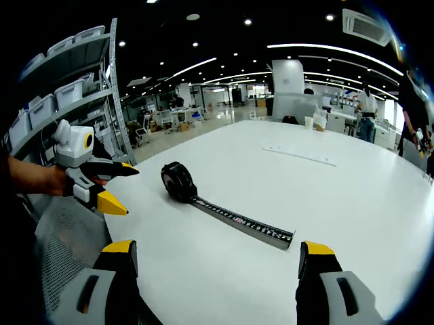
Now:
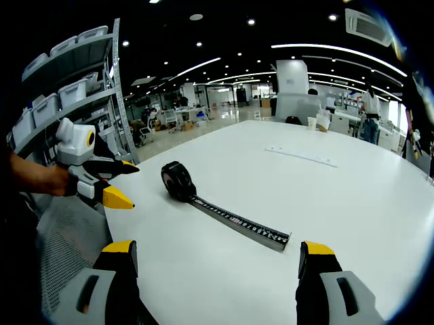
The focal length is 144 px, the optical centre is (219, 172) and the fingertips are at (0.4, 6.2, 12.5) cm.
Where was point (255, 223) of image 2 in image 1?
[259, 223]
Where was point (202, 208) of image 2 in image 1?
[204, 209]
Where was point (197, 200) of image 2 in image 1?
[199, 200]
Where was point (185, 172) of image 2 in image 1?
[186, 173]
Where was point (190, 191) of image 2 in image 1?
[191, 191]
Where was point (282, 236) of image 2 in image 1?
[286, 235]
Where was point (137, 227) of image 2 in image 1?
[137, 227]
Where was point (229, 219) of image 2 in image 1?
[232, 219]
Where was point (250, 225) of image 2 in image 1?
[254, 224]
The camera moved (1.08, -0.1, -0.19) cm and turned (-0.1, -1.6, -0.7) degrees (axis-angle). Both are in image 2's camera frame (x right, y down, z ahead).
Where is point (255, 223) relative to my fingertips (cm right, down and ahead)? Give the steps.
In image 1: (259, 223)
Lens distortion: small
Without the rotation = (259, 223) rotated by (0.1, 1.6, 0.7) degrees = (263, 224)
Parallax in x = 263 - 255 = 8 px, too small to triangulate
Depth by eye ≈ 23.4 cm
Right of the camera ≈ 6.4 cm
Down from the camera ≈ 8.9 cm
Offset = (right, down, depth) - fingertips = (6.4, 8.9, 23.4) - (0.4, 6.2, 12.5) = (6.0, 2.7, 10.9) cm
Between the fingers? no
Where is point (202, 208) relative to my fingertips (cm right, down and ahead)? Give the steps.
In image 1: (204, 209)
Lens distortion: small
Without the rotation = (204, 209) rotated by (0.1, 1.6, 0.7) degrees = (208, 208)
Parallax in x = 208 - 202 = 6 px, too small to triangulate
Depth by eye ≈ 29.4 cm
Right of the camera ≈ -3.5 cm
Down from the camera ≈ 7.6 cm
Offset = (right, down, depth) - fingertips = (-3.5, 7.6, 29.4) - (0.4, 6.2, 12.5) = (-3.9, 1.4, 16.9) cm
Between the fingers? no
